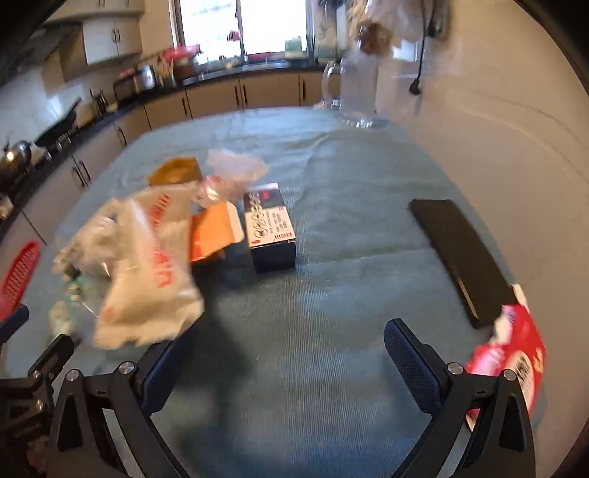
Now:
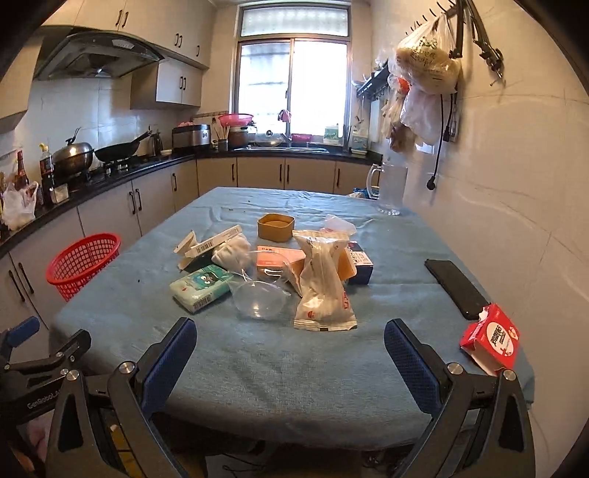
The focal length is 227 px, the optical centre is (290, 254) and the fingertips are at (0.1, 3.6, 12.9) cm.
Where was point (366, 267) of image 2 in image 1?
[280, 245]
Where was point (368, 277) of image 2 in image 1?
[292, 257]
